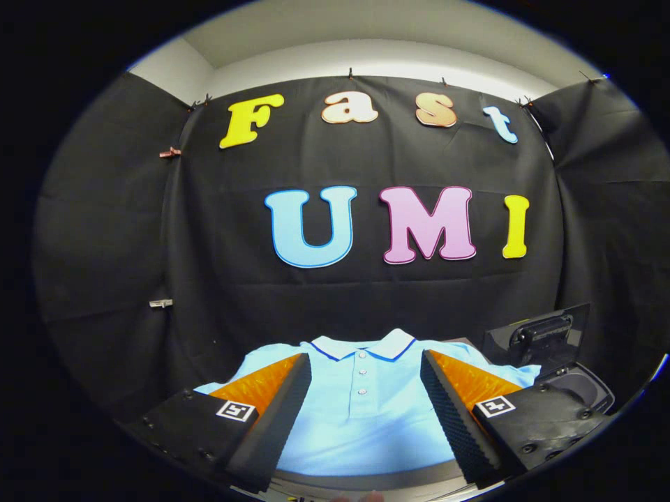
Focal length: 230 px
<question>What is the depth value of the light blue polo shirt located at (363, 417)? Round it.</question>
<answer>6 inches</answer>
<question>If you stretched a string from pixel (221, 302) straight to the light blue polo shirt located at (363, 417), how long would it be? Round it.</question>
<answer>32 inches</answer>
<question>What depth would a depth sensor at the camera report for pixel (376, 402)? Round it.</question>
<answer>7 inches</answer>
<question>What's the depth to pixel (221, 302)? Round it.</question>
<answer>32 inches</answer>
<question>Depth to pixel (262, 408), please. Round it.</question>
<answer>3 inches</answer>
